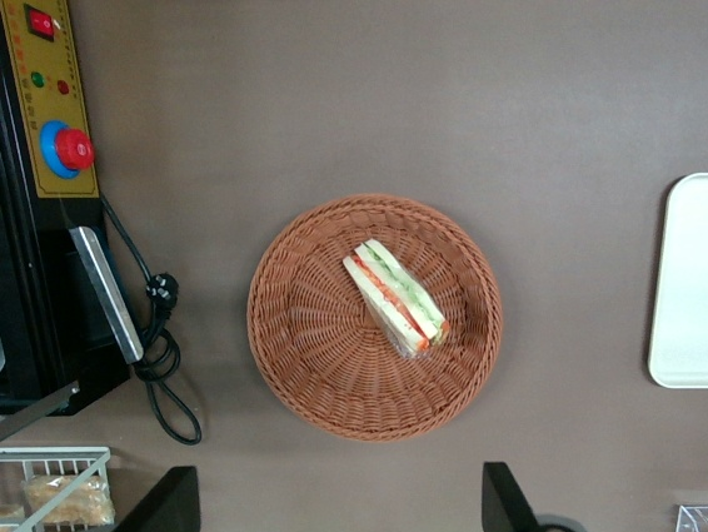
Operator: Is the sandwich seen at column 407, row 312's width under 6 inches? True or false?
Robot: True.
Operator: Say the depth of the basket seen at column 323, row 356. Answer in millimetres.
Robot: Roughly 612 millimetres from the viewpoint.
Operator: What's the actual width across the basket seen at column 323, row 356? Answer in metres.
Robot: About 0.290 metres.
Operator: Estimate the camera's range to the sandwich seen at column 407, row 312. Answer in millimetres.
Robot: Roughly 496 millimetres from the viewpoint.
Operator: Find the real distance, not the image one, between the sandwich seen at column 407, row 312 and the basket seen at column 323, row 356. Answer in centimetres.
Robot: roughly 16.7 centimetres
